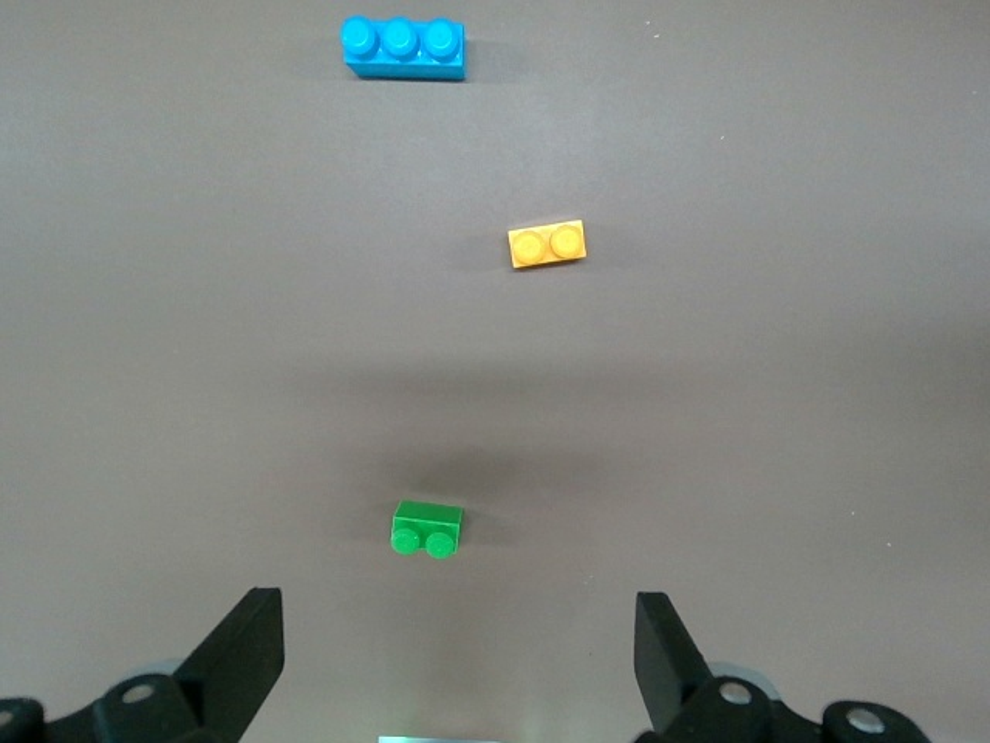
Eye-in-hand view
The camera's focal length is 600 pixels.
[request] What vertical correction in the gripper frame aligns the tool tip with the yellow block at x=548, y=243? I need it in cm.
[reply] 14.6 up
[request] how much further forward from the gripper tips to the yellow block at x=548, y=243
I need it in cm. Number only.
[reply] 36.1
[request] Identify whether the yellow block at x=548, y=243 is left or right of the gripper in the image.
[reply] right
